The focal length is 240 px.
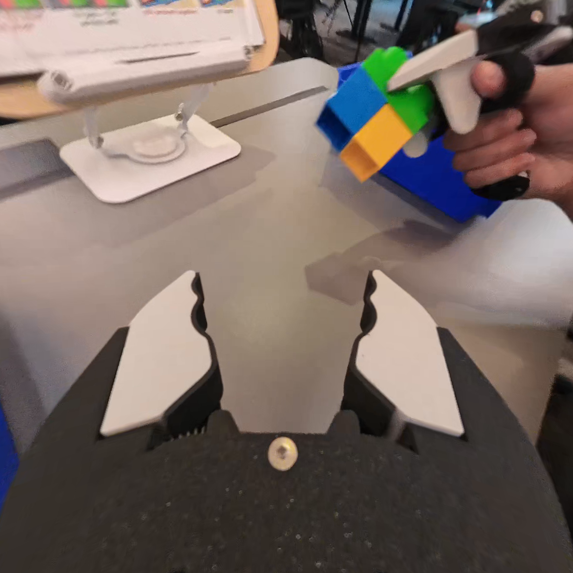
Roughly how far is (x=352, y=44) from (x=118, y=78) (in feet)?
14.62

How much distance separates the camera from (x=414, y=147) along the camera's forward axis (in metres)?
0.23

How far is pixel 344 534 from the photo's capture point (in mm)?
39

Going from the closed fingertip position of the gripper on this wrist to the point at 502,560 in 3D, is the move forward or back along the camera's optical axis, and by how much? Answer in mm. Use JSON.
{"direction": "back", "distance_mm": 106}

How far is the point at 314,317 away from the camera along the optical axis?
250mm

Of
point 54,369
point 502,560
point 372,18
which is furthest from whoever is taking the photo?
point 372,18

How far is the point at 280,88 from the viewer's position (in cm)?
55.3

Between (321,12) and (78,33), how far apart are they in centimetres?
552.1

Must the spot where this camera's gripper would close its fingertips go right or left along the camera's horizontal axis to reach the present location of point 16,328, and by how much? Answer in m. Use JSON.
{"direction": "left", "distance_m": 0.240}

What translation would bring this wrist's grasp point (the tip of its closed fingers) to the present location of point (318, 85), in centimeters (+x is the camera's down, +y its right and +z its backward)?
(-47.9, 8.0, -44.1)

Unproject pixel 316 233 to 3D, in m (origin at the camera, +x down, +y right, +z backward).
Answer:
(-0.069, 0.039, -0.315)

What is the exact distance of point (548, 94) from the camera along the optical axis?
172mm

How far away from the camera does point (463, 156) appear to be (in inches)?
8.61

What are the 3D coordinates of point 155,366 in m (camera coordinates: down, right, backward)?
(0.024, -0.039, -0.071)

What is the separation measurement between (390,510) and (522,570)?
2.0cm

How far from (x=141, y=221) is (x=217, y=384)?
29.5 cm

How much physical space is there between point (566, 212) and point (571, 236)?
0.702 feet

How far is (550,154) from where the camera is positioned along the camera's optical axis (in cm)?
20.3

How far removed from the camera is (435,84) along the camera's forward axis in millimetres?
173

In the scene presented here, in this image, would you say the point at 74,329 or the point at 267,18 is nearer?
the point at 74,329

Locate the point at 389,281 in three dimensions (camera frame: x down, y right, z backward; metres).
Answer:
(-0.002, 0.048, -0.112)

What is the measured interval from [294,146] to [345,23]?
498.9 centimetres

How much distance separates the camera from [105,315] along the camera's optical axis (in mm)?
229

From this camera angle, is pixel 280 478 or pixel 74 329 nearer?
pixel 280 478

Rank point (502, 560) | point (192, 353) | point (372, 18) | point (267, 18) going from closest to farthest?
point (502, 560) < point (192, 353) < point (267, 18) < point (372, 18)

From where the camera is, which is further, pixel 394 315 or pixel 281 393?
pixel 281 393

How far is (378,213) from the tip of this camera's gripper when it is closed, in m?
0.26
